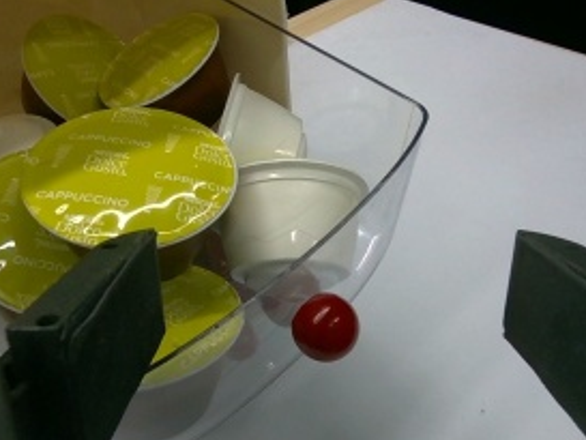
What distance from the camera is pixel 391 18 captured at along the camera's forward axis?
0.539 metres

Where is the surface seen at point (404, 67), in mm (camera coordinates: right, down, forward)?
(110, -150, 455)

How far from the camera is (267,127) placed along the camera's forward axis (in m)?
0.170

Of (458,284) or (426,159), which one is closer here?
(458,284)

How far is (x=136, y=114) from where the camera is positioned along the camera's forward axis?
0.154 metres

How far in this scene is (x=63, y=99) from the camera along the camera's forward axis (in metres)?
0.171

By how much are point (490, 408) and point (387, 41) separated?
1.292 feet

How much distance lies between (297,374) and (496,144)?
9.49 inches

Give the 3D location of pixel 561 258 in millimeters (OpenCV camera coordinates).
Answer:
(48, 7, 82)

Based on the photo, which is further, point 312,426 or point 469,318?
point 469,318

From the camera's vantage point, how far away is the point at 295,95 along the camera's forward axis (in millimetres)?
178

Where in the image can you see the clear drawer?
(381, 194)

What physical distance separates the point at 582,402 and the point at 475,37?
1.610 feet

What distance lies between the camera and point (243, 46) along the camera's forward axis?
173mm

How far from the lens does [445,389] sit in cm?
23.2

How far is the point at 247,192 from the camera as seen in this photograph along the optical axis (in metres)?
0.157

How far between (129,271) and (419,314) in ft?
0.696

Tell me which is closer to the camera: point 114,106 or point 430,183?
point 114,106
